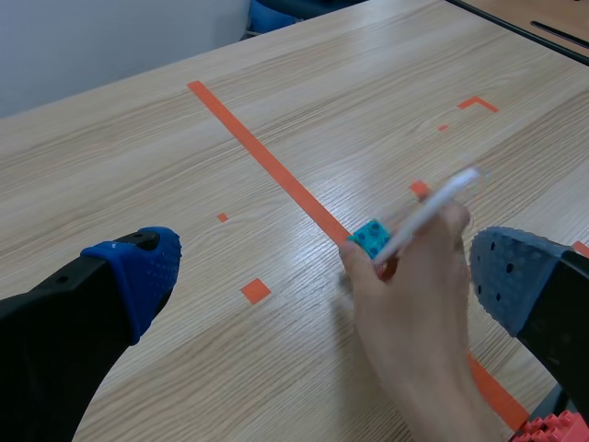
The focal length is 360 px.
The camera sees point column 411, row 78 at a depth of 53.0 centimeters.
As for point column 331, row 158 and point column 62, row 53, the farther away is point column 62, row 53.
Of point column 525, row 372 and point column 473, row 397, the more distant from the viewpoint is point column 525, row 372.
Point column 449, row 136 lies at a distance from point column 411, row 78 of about 13.1 centimeters.
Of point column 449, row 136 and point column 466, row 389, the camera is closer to point column 466, row 389.
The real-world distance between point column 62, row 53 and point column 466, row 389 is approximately 114.8 centimeters.
